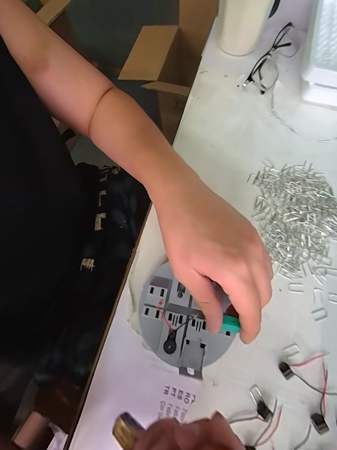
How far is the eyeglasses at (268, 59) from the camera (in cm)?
34.6
